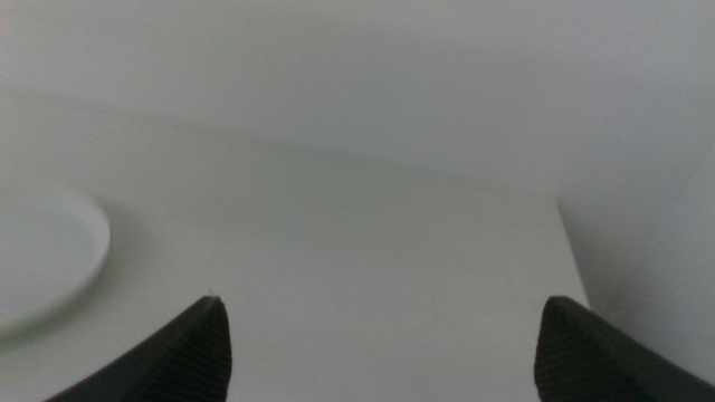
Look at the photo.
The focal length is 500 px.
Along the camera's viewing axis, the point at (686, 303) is 580 mm out.
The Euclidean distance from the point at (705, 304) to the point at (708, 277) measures 30 mm.
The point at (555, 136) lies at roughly 604 mm from the camera.
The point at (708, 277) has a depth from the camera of 552 mm.
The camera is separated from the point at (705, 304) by 548 mm.
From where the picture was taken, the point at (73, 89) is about 643 mm away.
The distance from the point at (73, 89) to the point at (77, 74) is 25 mm.
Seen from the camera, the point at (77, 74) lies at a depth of 629 mm.
